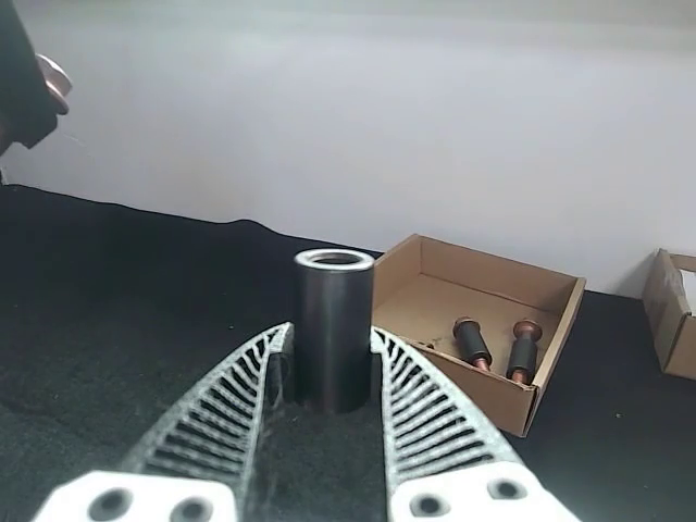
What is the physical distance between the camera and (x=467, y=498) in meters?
0.074

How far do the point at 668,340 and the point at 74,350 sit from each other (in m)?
0.426

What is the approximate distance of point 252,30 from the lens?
46.7 centimetres

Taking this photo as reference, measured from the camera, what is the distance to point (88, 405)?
0.317 m

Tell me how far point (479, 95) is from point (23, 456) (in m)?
0.414

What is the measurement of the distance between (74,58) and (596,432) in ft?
2.001

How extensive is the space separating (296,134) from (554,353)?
31.7cm

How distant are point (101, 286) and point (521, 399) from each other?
0.363 m

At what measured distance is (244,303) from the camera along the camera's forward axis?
42.3 centimetres

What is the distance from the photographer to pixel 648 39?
367mm

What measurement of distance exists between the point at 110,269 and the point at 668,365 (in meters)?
0.474

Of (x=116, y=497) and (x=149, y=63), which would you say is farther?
(x=149, y=63)

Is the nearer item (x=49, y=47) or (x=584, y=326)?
(x=584, y=326)

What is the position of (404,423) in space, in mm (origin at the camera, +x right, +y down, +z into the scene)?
(12, 32, 94)

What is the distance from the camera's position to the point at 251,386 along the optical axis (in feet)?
0.335

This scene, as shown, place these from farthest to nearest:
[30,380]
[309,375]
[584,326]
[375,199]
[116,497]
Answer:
[375,199], [584,326], [30,380], [309,375], [116,497]

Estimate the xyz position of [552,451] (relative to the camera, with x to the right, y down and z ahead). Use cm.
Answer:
(12.2, 11.5, 28.9)

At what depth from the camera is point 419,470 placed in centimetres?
8.3

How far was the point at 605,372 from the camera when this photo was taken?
35.2cm

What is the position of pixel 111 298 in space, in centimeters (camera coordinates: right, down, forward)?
(-20.0, 3.9, 43.0)

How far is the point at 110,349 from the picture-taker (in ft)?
1.204

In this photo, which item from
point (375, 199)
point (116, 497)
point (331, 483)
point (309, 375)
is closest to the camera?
point (116, 497)

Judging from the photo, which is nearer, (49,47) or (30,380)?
(30,380)
